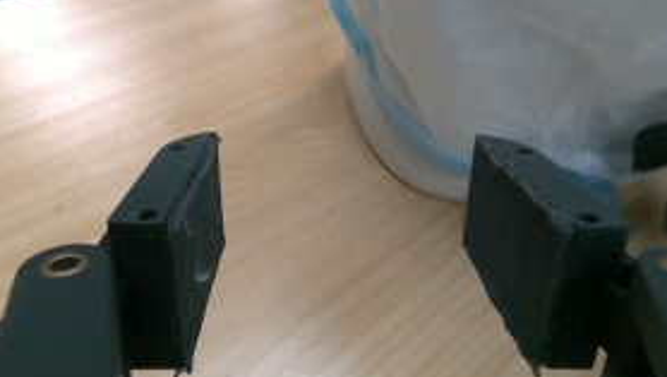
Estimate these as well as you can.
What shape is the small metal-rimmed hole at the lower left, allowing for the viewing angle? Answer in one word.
Round
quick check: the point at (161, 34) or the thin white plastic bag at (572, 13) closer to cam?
the thin white plastic bag at (572, 13)
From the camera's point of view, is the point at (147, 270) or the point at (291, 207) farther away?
the point at (291, 207)
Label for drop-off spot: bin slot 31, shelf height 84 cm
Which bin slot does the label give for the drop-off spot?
Bin slot 31
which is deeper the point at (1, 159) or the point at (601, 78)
the point at (1, 159)
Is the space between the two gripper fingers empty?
Yes, the fingers are open and not holding anything.
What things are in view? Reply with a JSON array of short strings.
["black gripper fingers", "white container", "plastic bag", "wood-grain surface"]
